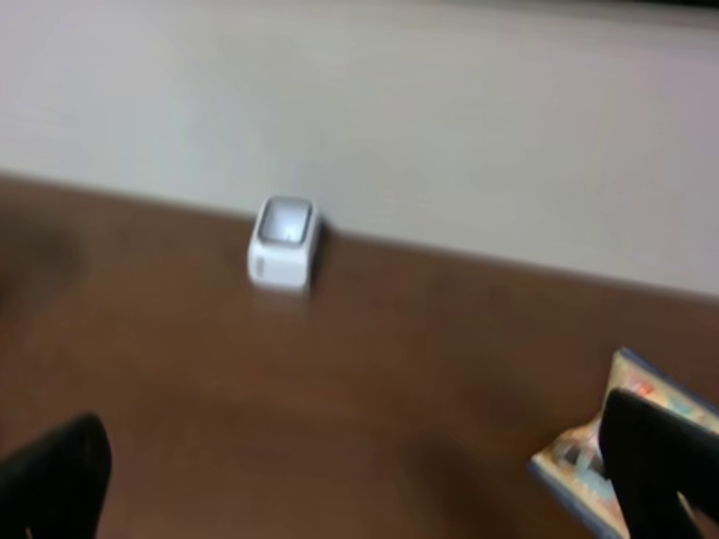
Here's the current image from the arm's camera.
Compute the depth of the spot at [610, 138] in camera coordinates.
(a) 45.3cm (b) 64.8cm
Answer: (b)
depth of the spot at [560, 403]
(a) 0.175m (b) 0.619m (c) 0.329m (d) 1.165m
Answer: (b)
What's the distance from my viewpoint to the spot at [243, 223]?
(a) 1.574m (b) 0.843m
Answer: (b)
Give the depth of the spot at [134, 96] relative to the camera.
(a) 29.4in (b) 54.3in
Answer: (a)
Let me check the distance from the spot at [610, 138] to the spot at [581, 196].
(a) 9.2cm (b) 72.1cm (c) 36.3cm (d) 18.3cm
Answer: (a)
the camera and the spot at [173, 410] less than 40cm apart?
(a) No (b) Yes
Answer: (a)
